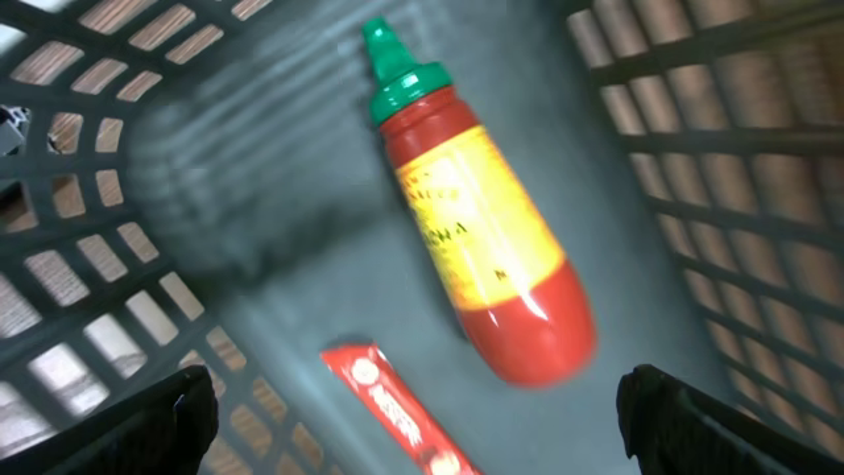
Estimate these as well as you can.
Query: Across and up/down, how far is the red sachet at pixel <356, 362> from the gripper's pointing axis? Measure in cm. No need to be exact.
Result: 4 cm left, then 10 cm down.
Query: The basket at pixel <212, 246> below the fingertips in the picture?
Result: No.
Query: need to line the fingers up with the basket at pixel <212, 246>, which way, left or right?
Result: Left.
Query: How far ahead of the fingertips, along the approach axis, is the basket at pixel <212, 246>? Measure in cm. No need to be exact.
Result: 14 cm.
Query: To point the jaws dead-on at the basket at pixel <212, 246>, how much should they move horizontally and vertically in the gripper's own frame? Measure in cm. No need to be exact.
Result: 11 cm left, then 3 cm down.
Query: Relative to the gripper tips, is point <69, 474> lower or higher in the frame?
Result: Lower.
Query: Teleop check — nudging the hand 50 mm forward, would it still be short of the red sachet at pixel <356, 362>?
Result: Yes.
